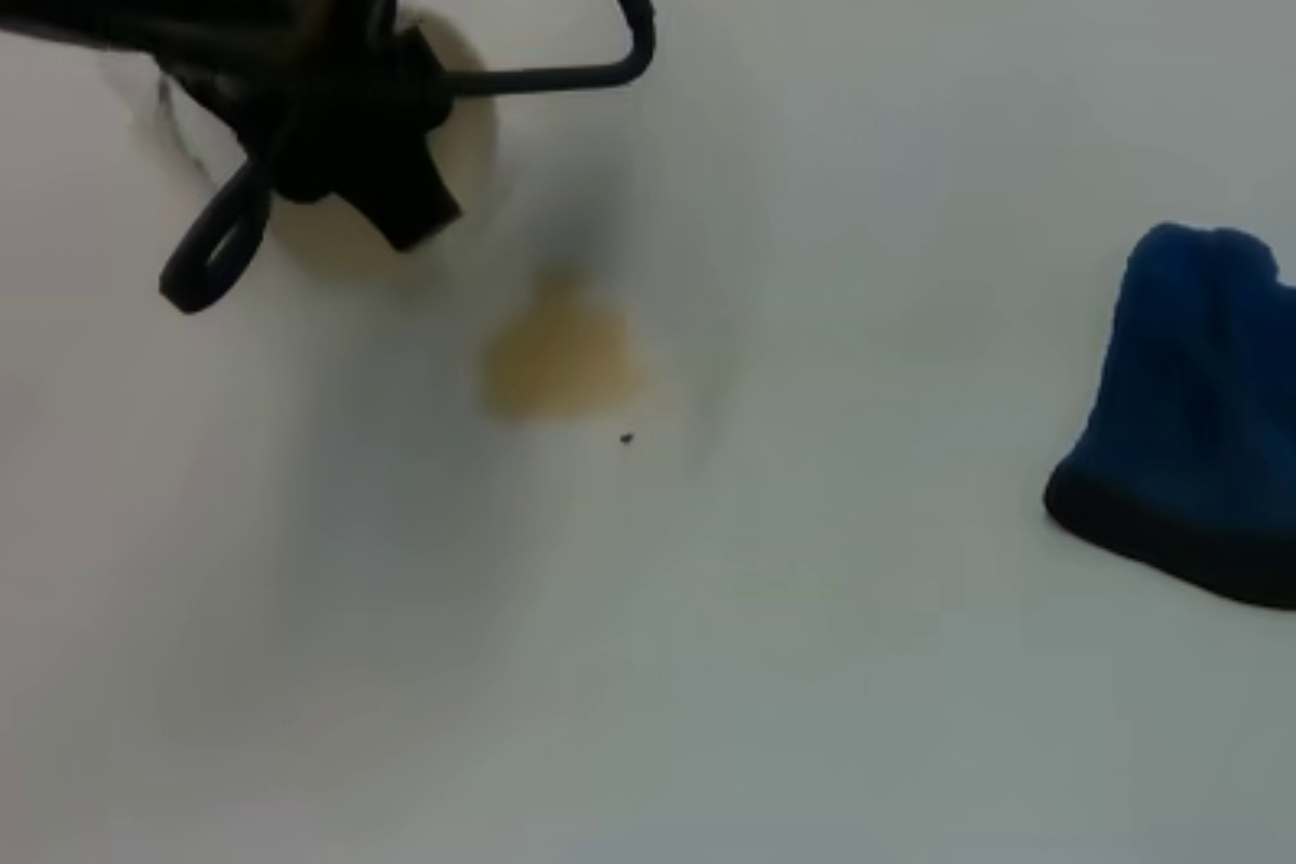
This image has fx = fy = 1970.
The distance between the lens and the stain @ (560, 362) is 62 cm.
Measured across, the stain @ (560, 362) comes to 4 cm.
